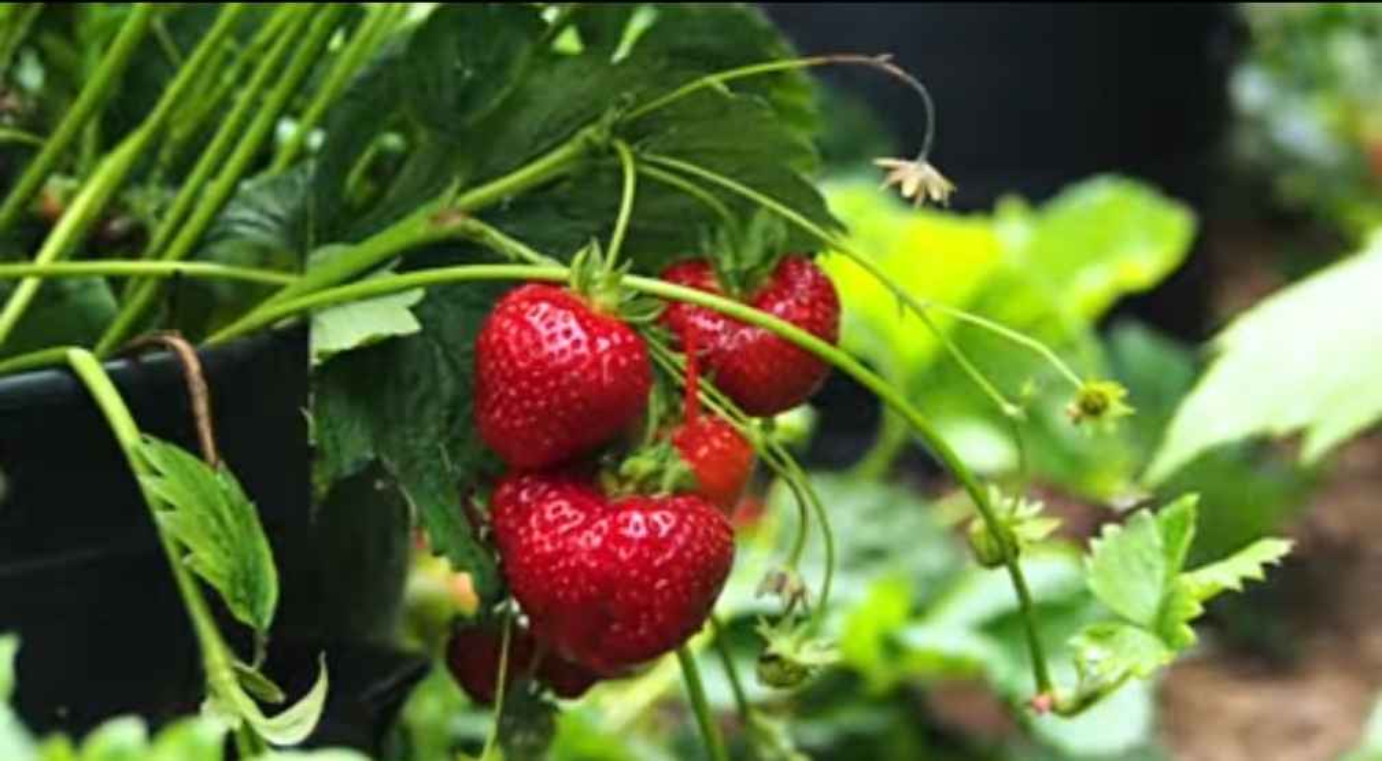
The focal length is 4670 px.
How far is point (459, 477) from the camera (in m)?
0.86
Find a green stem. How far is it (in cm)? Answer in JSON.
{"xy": [713, 305], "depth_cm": 78.4}
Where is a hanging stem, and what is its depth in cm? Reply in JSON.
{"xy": [871, 270], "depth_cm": 83.0}
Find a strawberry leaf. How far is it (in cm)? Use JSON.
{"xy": [214, 529], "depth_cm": 76.5}
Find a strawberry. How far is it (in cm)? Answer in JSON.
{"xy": [610, 565], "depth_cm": 79.1}
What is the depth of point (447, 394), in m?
0.86
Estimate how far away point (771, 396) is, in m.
0.83
